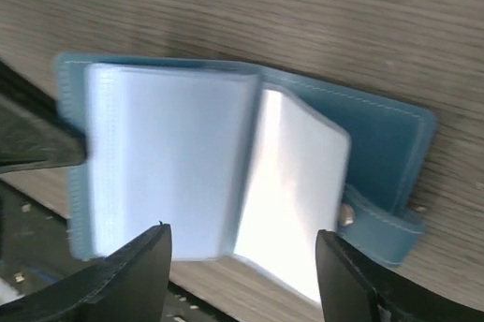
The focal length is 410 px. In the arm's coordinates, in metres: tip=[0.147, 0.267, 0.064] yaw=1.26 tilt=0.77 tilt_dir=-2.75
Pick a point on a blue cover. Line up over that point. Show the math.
Blue cover: pixel (389, 125)
Spot straight below the gripper: (280, 211)
Offset right in the image: about 0.038 m
Offset up in the image: about 0.038 m
Image right, in the arm's axes = (cos(yaw), sin(yaw)) = (cos(1.26), sin(1.26)) = (0.306, 0.952)
Image up, in the arm's axes = (-sin(yaw), cos(yaw)) = (-0.952, 0.306)
Move = offset right * image right + offset up * image up = 0.038 * (0.306, 0.952) + 0.038 * (-0.952, 0.306) = (-0.025, 0.048) m
New position = tip + move = (0.147, 0.267) + (-0.025, 0.048) = (0.122, 0.315) m
Distance to move = sqrt((-0.025)^2 + 0.048^2) = 0.054 m
Lined up before the move (within 0.02 m)? 0.054 >= 0.02, so no
